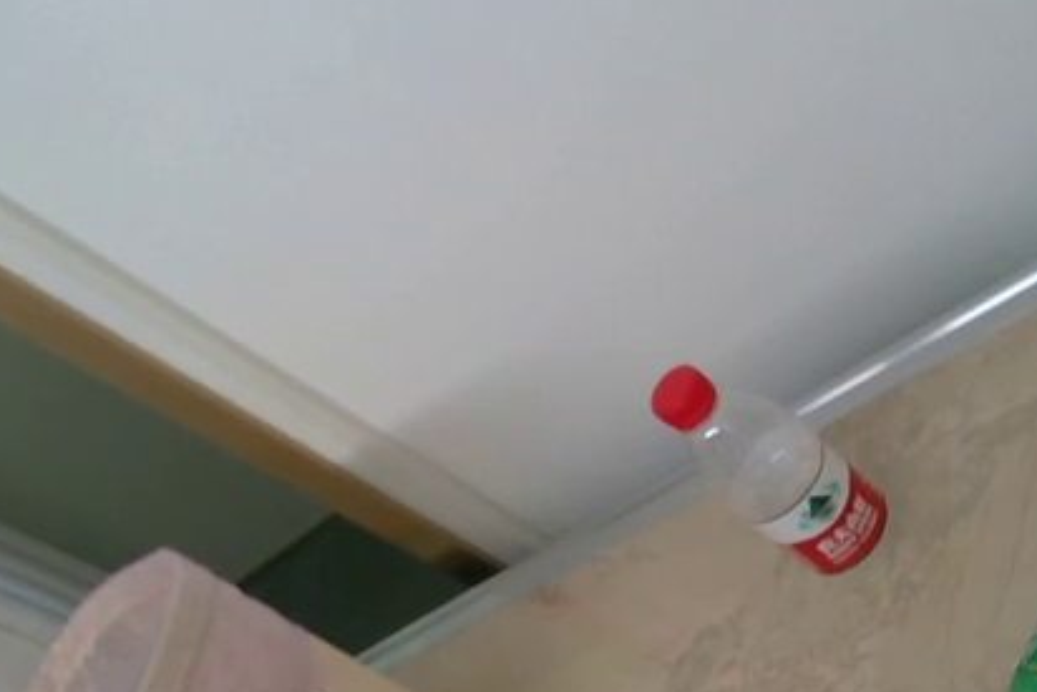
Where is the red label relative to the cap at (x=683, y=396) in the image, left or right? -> Right
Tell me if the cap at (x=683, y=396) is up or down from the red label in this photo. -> Up
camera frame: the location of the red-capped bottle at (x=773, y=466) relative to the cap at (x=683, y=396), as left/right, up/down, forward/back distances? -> 51 millimetres right; 35 millimetres down; 29 millimetres forward
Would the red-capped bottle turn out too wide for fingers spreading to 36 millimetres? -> Yes
